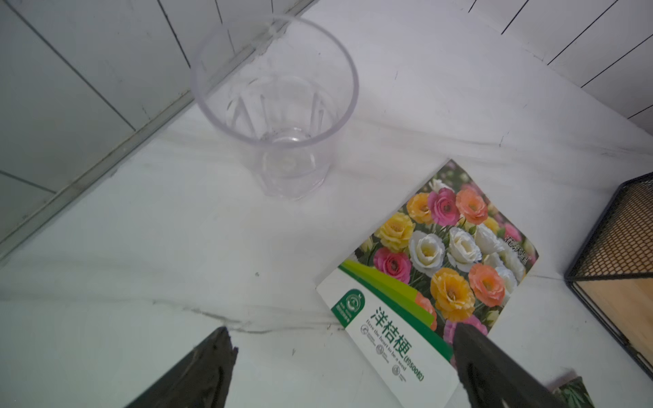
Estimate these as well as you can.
If I'm looking through this camera, how far away is pixel (369,245)?
18 cm
Please verify whether the lens is less than 10 cm from pixel (440,243).
no
Pixel (76,360) — depth?
13 cm
how far away is pixel (476,174) from the camera in this shot
23 cm
